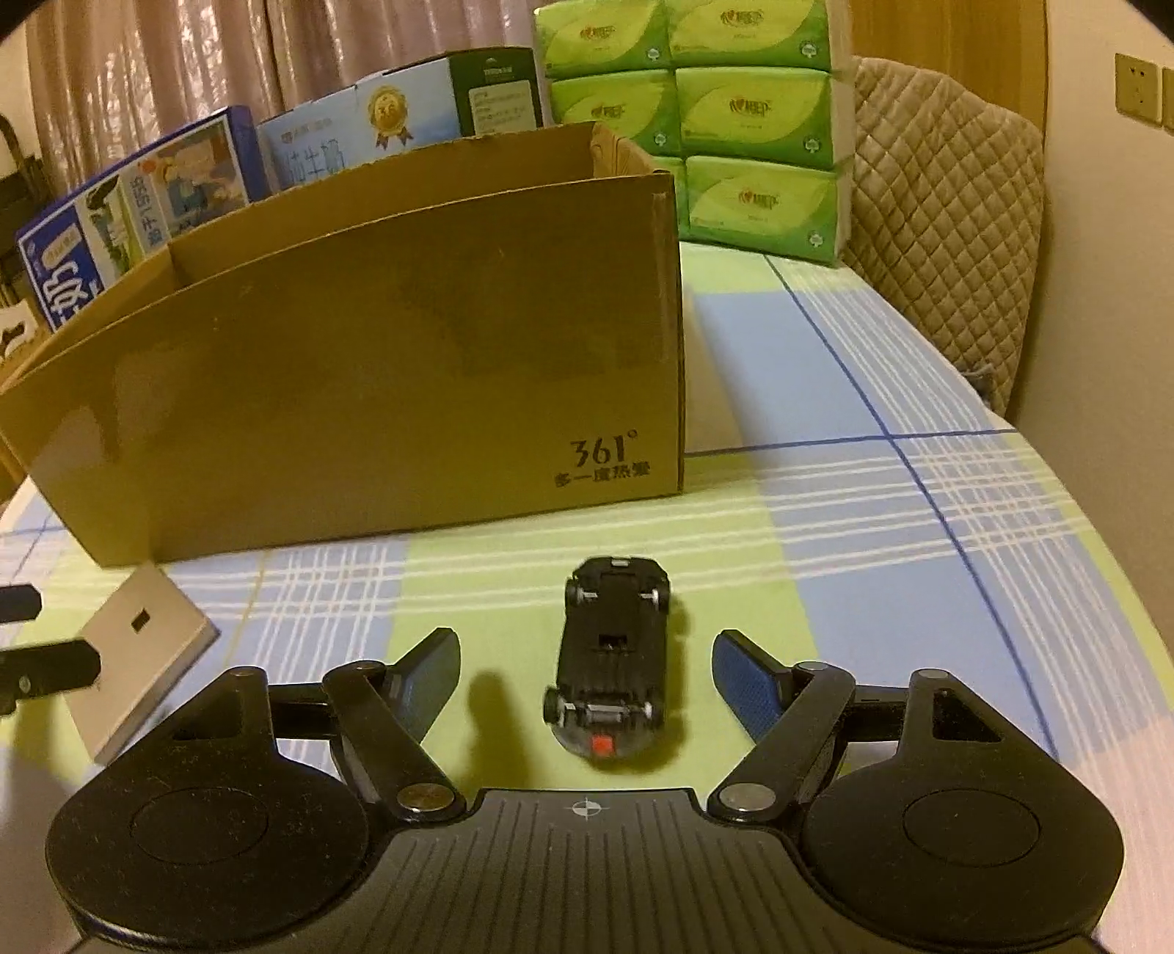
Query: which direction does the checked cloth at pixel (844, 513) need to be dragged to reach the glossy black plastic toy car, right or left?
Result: left
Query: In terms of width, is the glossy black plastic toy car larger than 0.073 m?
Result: no
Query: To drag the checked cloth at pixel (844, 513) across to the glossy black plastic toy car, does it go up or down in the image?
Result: down
